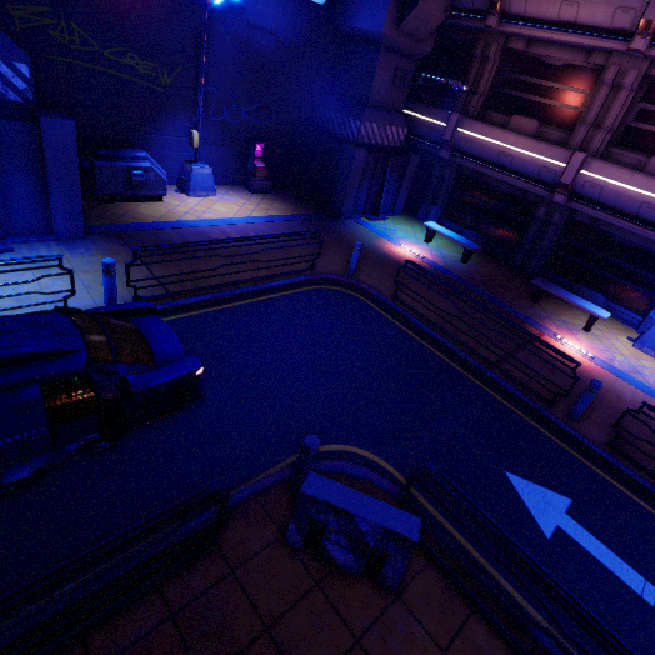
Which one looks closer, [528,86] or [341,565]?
[341,565]

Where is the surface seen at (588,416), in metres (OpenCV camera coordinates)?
(5.81, 1.97, 8.66)

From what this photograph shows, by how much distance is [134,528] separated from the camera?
3822mm

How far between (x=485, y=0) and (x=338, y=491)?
17.0 meters

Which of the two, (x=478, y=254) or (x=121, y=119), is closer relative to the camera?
(x=121, y=119)

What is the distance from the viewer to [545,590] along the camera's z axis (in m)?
4.27

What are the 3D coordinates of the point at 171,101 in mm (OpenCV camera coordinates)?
(-5120, -7518, 13187)

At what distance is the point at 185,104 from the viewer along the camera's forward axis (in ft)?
44.2

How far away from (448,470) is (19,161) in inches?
419

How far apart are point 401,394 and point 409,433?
1014mm

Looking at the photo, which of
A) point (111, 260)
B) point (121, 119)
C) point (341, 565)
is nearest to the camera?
point (341, 565)

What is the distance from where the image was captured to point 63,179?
9.28m

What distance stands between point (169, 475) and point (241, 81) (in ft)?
45.2

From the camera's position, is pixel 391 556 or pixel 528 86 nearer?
pixel 391 556

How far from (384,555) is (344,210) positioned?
515 inches

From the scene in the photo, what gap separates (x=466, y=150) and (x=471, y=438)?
12351mm

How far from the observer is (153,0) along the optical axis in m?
11.4

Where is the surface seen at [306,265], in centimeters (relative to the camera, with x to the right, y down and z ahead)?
(-57, -186, 1178)

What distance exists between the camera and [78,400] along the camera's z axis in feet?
16.0

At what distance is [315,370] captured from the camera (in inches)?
328

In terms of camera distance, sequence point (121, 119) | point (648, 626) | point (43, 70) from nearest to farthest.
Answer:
point (648, 626) < point (43, 70) < point (121, 119)

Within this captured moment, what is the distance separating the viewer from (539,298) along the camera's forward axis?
13390 mm

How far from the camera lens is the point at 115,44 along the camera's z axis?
11.4m
